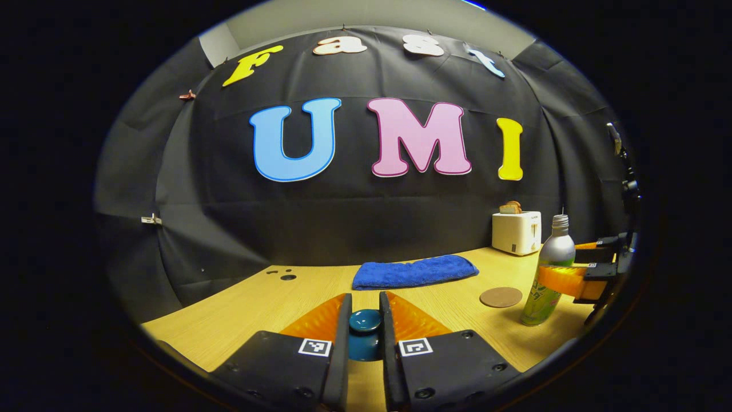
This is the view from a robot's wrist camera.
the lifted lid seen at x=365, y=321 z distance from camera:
101 mm
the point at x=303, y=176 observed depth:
559 mm
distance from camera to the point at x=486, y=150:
605 mm
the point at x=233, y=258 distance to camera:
562 mm
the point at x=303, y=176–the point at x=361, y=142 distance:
224 mm
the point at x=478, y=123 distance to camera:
591 mm
